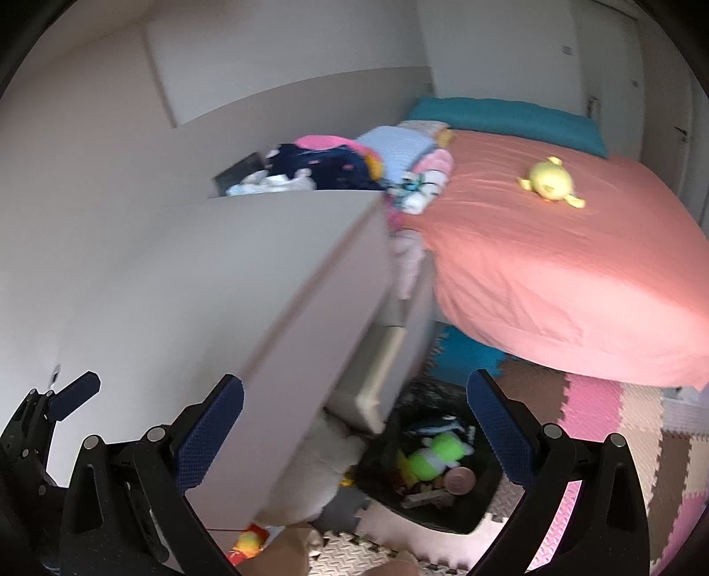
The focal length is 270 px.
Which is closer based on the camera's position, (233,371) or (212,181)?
(233,371)

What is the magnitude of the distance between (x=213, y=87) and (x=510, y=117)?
1672 mm

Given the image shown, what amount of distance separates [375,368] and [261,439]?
1.082 ft

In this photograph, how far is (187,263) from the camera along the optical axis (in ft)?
1.244

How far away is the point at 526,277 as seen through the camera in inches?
25.37

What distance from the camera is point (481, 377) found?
0.319ft

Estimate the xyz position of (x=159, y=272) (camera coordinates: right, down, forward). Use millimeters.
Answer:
(-346, -46, 391)

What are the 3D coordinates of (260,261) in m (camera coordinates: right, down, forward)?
(-0.117, -0.046, 0.324)

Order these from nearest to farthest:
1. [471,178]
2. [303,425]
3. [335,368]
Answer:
1. [303,425]
2. [335,368]
3. [471,178]

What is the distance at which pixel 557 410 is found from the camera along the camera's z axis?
0.701 metres

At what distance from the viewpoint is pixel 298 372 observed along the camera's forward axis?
292 mm

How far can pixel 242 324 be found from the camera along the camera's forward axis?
0.256 metres

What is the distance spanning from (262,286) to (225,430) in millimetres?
218

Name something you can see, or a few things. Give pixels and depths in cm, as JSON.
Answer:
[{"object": "black bin", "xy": [443, 514], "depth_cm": 53.1}, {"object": "salmon sheet", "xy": [553, 265], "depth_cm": 59.1}, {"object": "yellow plush", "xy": [550, 179], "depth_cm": 70.8}, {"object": "grey-white dresser", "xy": [265, 283], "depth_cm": 29.1}, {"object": "round pinkish lid", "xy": [461, 480], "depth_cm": 61.7}, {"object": "white plush", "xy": [319, 469], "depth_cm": 63.9}]

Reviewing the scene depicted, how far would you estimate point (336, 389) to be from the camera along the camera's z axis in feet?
1.774

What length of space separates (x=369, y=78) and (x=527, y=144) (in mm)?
987

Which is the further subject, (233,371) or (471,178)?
(471,178)

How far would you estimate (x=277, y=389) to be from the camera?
0.863 ft
